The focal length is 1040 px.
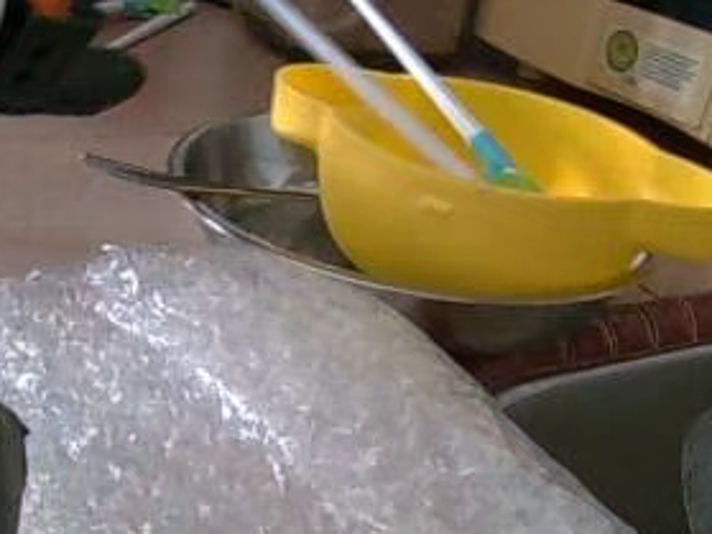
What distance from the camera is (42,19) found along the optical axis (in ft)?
0.90

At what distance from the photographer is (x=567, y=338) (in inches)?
13.76

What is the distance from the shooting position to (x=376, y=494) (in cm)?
20.8

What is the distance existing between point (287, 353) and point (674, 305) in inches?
7.25

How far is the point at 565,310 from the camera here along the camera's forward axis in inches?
12.45

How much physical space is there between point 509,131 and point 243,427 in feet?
0.60

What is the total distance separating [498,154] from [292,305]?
0.11m

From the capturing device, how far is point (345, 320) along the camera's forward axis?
26.4cm

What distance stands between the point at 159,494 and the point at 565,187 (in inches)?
8.14

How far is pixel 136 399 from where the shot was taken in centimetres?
22.9

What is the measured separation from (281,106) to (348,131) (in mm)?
34

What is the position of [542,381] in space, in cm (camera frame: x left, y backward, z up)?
(-6.1, -34.0, -3.8)

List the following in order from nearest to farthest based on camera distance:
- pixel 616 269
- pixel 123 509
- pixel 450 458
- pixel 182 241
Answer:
pixel 123 509
pixel 450 458
pixel 616 269
pixel 182 241

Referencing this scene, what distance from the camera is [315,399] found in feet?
0.77

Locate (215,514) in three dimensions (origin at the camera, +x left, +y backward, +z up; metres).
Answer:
(0.028, -0.198, -0.049)

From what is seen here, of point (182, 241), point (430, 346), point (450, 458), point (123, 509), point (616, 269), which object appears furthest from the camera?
point (182, 241)

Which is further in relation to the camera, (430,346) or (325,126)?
(325,126)

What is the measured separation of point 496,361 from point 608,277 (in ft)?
0.16

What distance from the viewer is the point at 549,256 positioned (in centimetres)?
29.1

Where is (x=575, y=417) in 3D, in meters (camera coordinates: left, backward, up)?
(-0.075, -0.353, -0.052)

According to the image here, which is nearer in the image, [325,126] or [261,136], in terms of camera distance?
[325,126]

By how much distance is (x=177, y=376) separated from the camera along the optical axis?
0.782 feet
